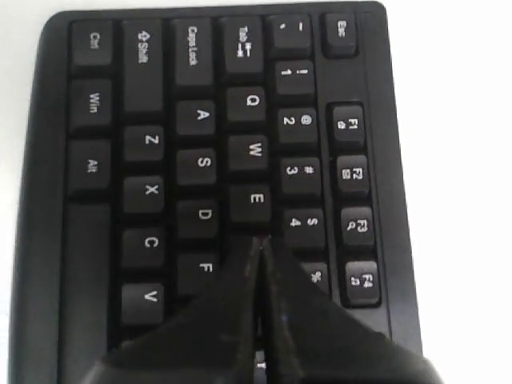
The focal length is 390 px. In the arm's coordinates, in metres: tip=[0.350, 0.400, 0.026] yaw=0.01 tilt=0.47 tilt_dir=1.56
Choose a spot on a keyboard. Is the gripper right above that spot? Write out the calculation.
Keyboard: pixel (190, 130)
Where the gripper would land: (257, 277)
Error right in the picture ≈ -0.026 m
Error up in the picture ≈ 0.053 m
Picture right, in the arm's axes = (cos(yaw), sin(yaw)) = (cos(0.01), sin(0.01)) = (1.000, 0.010)
Picture up, in the arm's axes = (-sin(yaw), cos(yaw)) = (-0.010, 1.000)
Move = error right × picture right + error up × picture up = -0.026 × (1.000, 0.010) + 0.053 × (-0.010, 1.000) = (-0.027, 0.053) m
Goal = tip + move = (0.350, 0.400) + (-0.027, 0.053) = (0.323, 0.453) m
Length of the move = √((-0.027)² + 0.053²) = 0.059 m
Lined up (within 0.02 m)? 0.059 ≥ 0.02, so no
